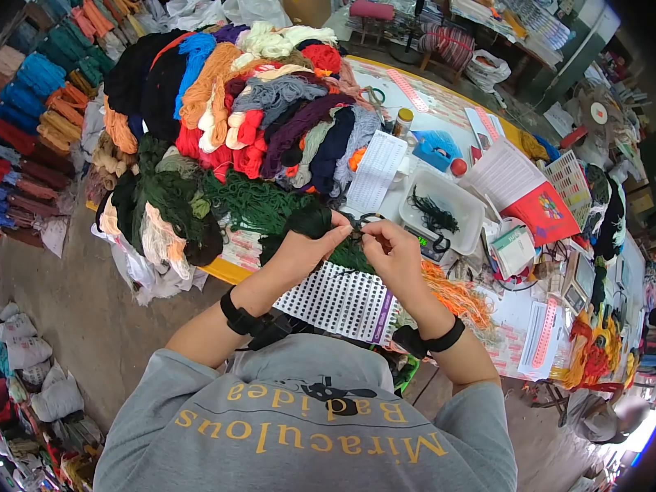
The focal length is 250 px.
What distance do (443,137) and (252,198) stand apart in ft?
2.72

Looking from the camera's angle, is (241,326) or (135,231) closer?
(241,326)

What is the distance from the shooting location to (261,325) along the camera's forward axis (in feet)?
1.14

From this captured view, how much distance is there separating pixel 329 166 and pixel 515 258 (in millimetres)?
733

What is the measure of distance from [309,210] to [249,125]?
0.44 m

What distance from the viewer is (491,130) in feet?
3.18

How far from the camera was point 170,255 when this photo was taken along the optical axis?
2.462 ft

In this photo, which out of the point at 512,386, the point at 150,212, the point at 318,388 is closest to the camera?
the point at 318,388

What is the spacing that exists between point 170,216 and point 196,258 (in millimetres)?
170

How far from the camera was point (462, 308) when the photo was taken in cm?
76.9

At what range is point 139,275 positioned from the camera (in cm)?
106.2

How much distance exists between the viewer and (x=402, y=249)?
313mm

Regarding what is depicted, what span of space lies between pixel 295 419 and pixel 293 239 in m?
0.22

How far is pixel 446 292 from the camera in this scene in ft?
2.52

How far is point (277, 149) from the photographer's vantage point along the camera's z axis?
0.64 metres

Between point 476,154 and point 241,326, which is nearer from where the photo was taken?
point 241,326

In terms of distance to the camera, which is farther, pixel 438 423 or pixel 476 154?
pixel 476 154

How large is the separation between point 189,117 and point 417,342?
2.535 ft

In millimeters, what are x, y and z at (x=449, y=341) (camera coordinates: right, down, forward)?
(181, 139, 323)

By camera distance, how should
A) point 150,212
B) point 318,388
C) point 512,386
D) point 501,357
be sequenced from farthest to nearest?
point 512,386
point 501,357
point 150,212
point 318,388

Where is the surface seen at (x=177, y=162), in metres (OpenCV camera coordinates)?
(-0.502, -0.286, 0.710)

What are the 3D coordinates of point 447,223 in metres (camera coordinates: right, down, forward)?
(0.400, -0.076, 0.774)

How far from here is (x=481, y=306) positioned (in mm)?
794
